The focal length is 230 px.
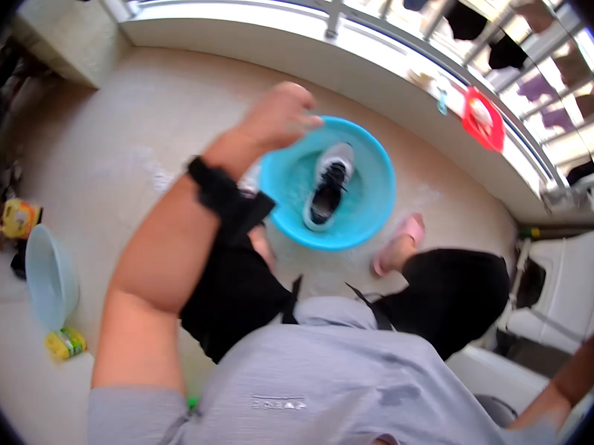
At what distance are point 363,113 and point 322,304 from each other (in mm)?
734

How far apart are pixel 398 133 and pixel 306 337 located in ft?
2.686

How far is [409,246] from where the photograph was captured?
23.37 inches

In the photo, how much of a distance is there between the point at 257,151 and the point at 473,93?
0.740m

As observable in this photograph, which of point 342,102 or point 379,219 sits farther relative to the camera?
point 342,102

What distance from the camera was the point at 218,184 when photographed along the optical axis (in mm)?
195

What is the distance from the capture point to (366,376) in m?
0.174

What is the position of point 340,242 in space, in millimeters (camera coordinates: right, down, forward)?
(118, 53, 615)

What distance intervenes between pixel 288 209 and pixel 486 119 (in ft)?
2.394

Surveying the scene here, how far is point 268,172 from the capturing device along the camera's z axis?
0.608 m

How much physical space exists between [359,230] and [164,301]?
1.735 feet

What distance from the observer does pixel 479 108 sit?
0.486m

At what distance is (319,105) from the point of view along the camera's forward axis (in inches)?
31.77

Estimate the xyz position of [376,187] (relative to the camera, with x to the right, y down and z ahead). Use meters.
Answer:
(0.239, -0.105, 0.650)

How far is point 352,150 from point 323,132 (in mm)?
102

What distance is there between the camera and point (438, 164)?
0.772 m

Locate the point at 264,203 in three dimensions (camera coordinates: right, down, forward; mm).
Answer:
(-34, -20, 238)

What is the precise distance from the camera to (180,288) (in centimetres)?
20.5

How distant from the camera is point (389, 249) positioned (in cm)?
66.3
